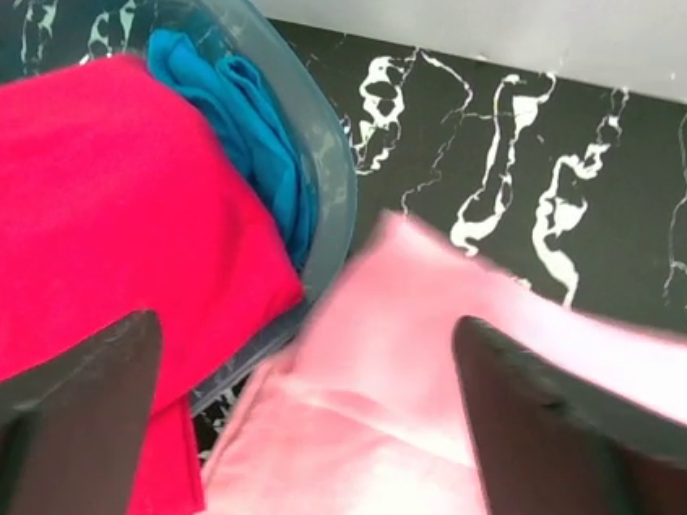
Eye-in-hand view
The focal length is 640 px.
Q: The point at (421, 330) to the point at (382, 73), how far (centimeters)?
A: 14.3 cm
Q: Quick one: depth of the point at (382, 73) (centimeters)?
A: 34.7 cm
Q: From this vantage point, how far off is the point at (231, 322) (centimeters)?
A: 22.6 cm
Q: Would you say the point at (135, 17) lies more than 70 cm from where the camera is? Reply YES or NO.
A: NO
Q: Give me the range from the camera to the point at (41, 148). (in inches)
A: 10.7 in
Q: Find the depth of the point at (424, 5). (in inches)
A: 12.4 in
